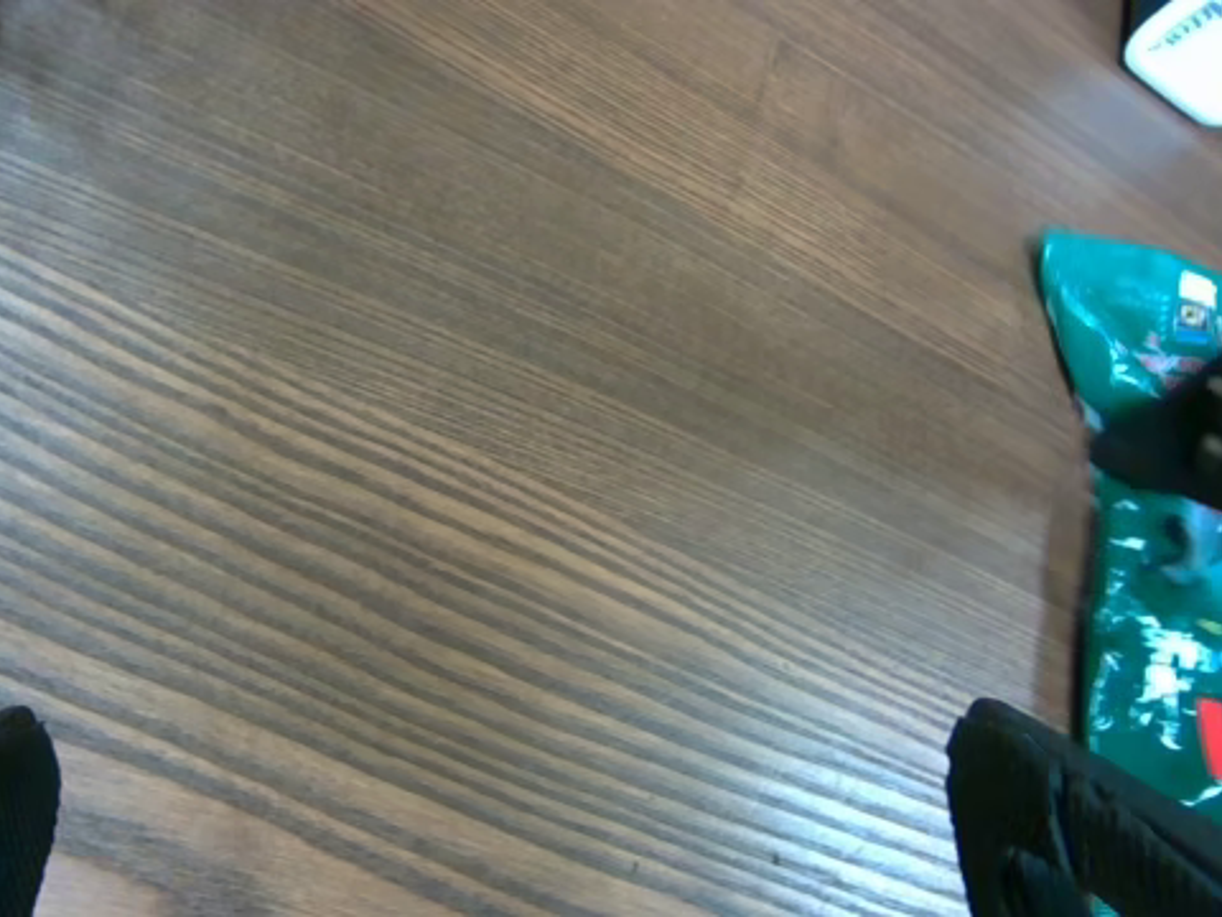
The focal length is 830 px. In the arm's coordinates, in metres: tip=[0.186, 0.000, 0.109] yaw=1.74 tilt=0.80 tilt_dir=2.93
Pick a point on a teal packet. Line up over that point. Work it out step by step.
Teal packet: at (1200, 717)
Going straight down, the gripper lands at: (333, 714)
Gap right in the picture ≈ 0.334 m
Gap up in the picture ≈ -0.001 m
Picture right, in the arm's axes = (cos(yaw), sin(yaw)) = (cos(1.74), sin(1.74)) = (-0.168, 0.986)
Picture up, in the arm's axes = (-sin(yaw), cos(yaw)) = (-0.986, -0.168)
Move = gap right × picture right + gap up × picture up = 0.334 × (-0.168, 0.986) + (-0.001) × (-0.986, -0.168) = (-0.055, 0.329) m
New position = tip + move = (0.186, 0.000) + (-0.055, 0.329) = (0.131, 0.329) m
Length of the move = √((-0.055)² + 0.329²) = 0.334 m
Lined up before the move (within 0.02 m)? 0.334 ≥ 0.02, so no
